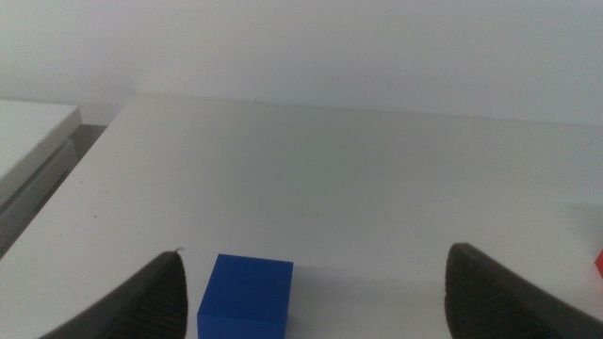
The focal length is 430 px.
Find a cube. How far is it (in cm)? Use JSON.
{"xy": [246, 296], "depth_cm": 25.7}
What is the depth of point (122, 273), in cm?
33.2
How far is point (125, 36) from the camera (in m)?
0.575
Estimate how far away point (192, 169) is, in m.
0.461
